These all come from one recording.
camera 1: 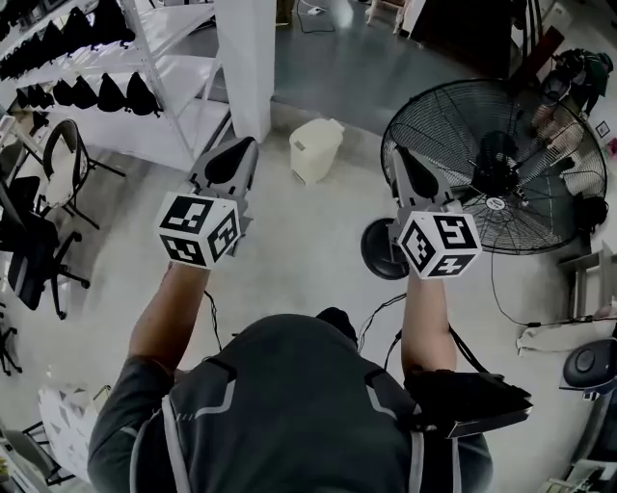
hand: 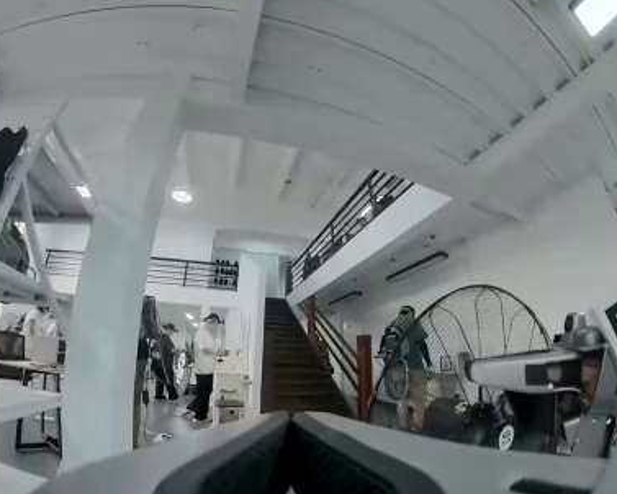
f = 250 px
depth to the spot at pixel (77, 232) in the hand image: 5.5 m
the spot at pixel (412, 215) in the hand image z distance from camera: 2.8 m
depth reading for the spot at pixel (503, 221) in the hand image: 2.9 m
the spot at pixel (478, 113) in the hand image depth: 1.7 m
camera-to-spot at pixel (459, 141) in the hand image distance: 1.9 m
